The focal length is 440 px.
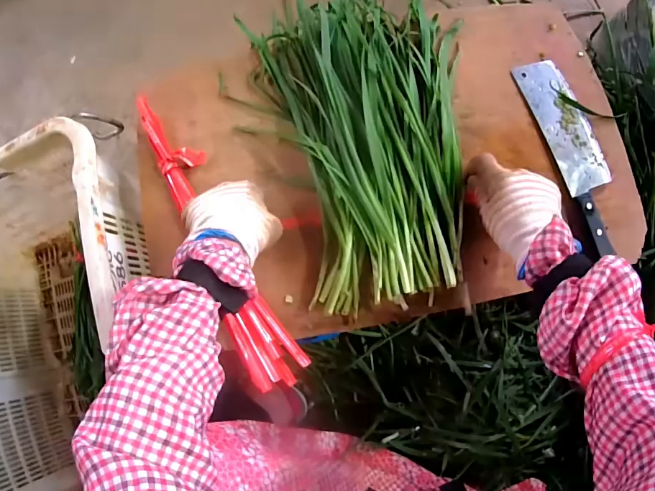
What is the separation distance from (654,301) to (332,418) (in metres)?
0.571

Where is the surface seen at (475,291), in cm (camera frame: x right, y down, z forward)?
(16.6, 5.0, 47.7)

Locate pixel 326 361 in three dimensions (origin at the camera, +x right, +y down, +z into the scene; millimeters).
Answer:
(-1, 196, 734)

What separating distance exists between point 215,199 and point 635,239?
1.604ft

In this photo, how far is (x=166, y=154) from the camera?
1.646ft

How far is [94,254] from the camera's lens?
45.5 cm

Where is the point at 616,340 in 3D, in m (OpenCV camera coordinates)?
(0.226, 0.072, 0.286)

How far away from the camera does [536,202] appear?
38.8 centimetres

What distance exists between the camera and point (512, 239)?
15.49 inches

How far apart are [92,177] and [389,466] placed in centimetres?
56.9

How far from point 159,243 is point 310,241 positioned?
177mm

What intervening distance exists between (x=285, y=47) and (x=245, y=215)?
0.842 feet

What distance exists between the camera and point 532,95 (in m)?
0.479

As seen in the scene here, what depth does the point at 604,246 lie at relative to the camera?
43.9 cm

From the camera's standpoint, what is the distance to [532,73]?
0.487m

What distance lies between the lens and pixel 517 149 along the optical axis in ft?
1.584

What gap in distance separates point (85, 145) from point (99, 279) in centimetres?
17.0

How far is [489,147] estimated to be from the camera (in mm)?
483
